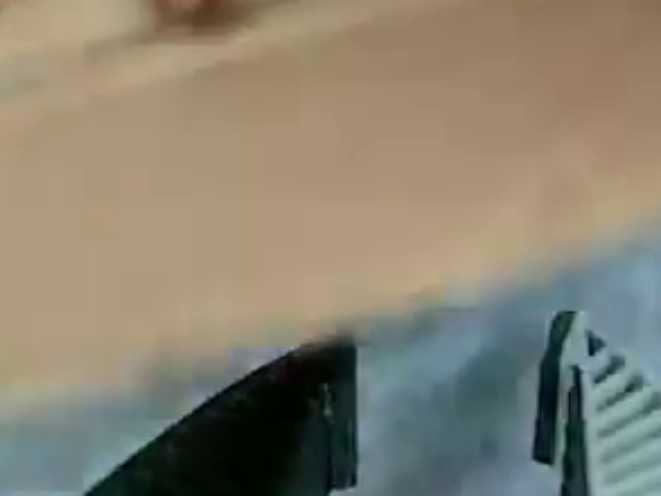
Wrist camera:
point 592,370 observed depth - 4 in
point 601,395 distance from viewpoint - 4 in
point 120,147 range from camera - 4 in
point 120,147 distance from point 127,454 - 2 in
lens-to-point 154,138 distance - 4 in
